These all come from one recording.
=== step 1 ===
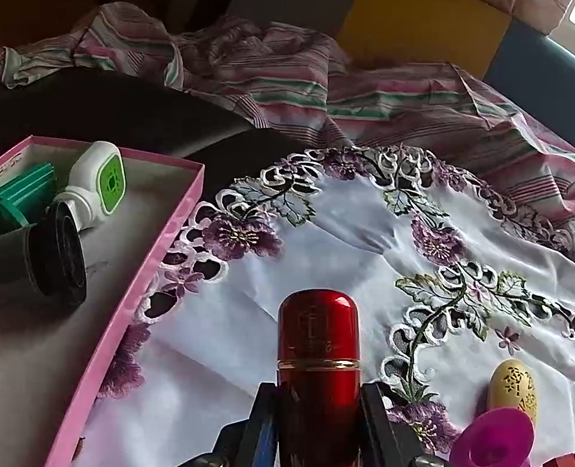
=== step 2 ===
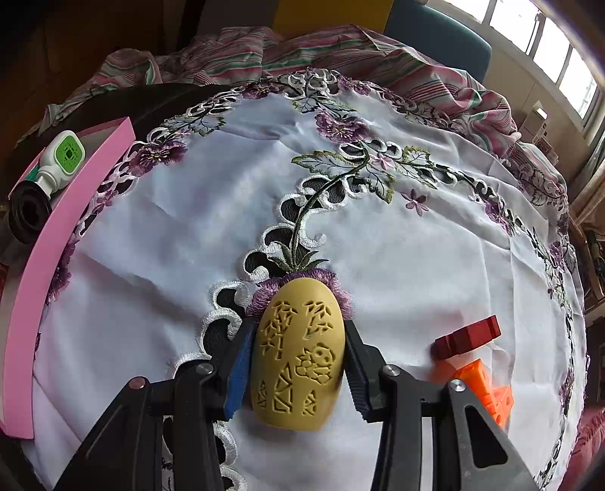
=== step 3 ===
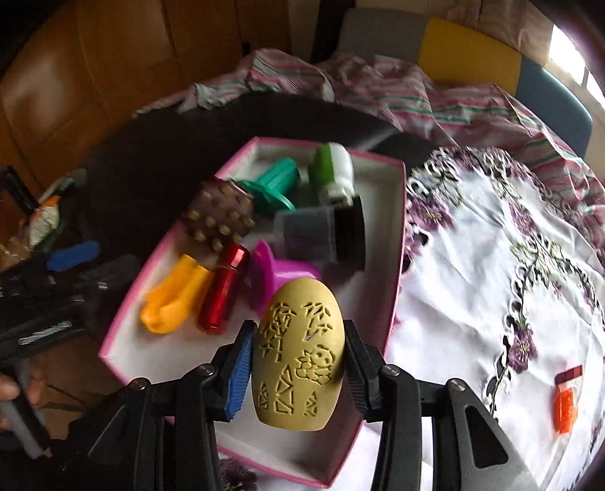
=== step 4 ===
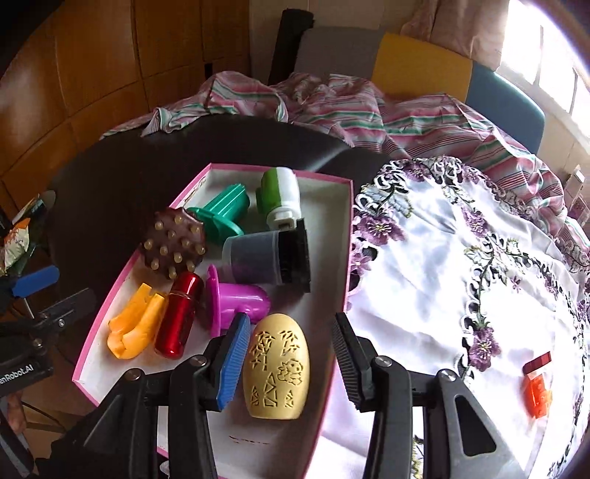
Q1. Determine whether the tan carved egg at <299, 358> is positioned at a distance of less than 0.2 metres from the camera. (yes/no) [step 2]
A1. Yes

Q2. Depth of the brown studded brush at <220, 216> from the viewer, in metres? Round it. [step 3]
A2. 0.17 metres

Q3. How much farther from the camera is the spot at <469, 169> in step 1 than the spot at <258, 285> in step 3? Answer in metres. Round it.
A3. 0.35 metres

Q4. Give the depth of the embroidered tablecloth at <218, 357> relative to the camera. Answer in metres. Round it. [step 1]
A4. 0.19 metres

